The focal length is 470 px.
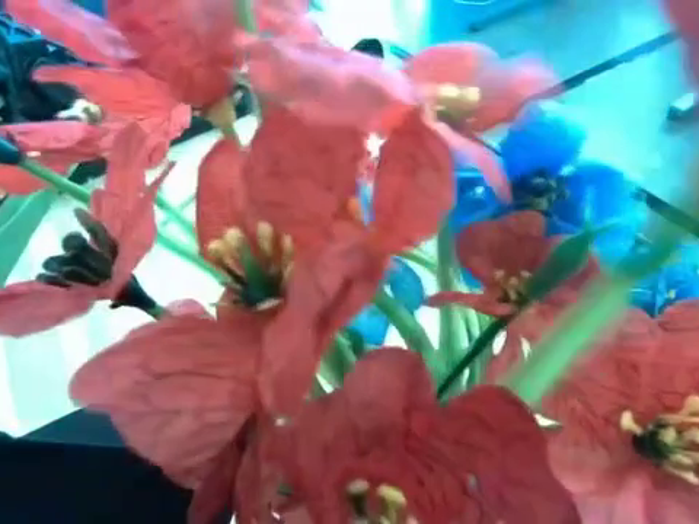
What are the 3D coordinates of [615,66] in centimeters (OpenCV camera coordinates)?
(127.5, -94.0, 214.6)

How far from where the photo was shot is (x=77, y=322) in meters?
0.453

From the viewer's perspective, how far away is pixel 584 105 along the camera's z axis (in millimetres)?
1963

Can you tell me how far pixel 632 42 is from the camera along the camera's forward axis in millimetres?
2264

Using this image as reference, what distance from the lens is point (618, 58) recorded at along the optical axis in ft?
7.154

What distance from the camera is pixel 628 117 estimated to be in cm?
188.0

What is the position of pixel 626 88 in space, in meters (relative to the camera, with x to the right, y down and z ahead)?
(1.254, -0.787, 2.019)

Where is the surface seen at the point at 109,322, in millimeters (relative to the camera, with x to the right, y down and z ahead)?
(-217, 55, 448)

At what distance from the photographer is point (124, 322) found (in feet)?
1.460

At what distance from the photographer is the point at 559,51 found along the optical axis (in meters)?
2.286

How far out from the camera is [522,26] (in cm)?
250.8

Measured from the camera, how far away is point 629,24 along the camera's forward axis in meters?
2.410
